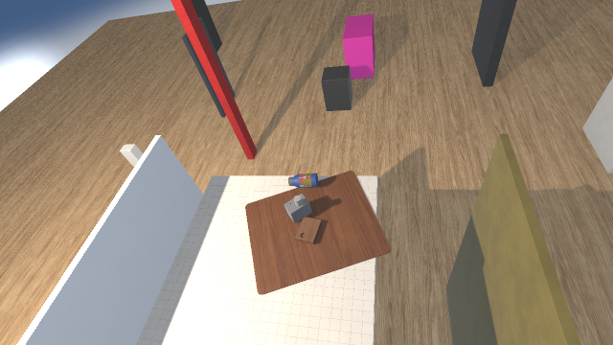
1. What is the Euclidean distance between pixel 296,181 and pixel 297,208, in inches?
About 4.6 inches
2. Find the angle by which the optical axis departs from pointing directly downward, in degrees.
About 42 degrees
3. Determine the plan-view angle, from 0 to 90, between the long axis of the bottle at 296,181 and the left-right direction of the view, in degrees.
About 5 degrees
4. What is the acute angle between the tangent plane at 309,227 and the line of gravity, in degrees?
About 90 degrees
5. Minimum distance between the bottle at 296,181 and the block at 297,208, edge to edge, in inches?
About 2.0 inches
